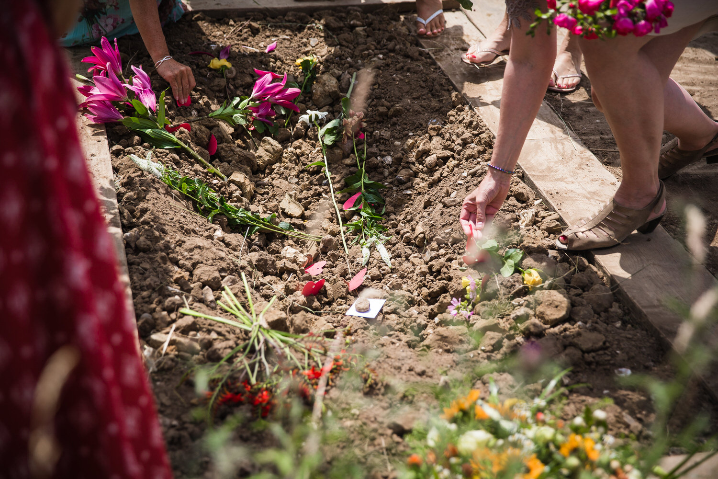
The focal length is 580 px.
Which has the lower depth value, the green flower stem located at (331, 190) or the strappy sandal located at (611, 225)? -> strappy sandal
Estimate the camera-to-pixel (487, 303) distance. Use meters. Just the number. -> 1.11
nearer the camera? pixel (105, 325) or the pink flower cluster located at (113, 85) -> pixel (105, 325)
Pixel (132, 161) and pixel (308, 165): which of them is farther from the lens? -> pixel (308, 165)
